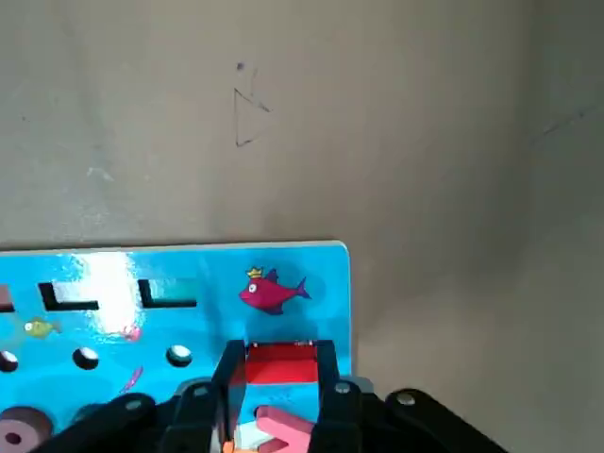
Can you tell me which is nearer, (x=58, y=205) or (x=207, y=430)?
(x=207, y=430)

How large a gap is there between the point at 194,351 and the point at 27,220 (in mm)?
94

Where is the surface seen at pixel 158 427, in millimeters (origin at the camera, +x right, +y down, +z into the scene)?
(-38, 53, 96)

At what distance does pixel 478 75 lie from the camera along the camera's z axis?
0.139m

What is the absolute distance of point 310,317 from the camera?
0.549 feet

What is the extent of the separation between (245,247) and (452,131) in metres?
0.097

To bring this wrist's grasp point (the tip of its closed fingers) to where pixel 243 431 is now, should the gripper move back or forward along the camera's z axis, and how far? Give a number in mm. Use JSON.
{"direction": "forward", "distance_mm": 31}

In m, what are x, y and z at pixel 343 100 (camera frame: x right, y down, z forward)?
(0.016, -0.050, 0.142)

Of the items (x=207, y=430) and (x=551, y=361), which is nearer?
(x=207, y=430)

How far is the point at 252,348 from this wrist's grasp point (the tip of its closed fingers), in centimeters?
1.9

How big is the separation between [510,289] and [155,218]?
0.529 feet

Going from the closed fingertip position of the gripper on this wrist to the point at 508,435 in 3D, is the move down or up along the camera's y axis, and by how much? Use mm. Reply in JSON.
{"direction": "down", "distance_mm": 54}

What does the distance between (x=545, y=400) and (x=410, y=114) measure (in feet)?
0.522

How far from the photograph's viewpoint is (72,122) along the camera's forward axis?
14.6 cm

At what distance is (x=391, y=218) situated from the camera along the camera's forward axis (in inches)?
6.14

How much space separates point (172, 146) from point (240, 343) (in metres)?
0.083

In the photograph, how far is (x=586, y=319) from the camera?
0.555 feet

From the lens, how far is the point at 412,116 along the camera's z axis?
0.471 ft

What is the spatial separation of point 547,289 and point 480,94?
9.3 cm

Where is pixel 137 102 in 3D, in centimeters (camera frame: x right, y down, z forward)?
(-6.5, -5.0, 14.3)

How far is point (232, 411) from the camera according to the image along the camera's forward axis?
0.120 meters

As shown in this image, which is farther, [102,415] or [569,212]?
[569,212]

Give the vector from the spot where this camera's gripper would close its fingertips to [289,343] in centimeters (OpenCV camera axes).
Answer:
(0.2, -0.1, 1.4)

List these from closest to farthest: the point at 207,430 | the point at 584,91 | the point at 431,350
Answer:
the point at 207,430
the point at 584,91
the point at 431,350

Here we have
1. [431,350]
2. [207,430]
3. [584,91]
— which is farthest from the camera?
[431,350]

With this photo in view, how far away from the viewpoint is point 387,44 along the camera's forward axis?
136 millimetres

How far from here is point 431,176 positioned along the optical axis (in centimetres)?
15.0
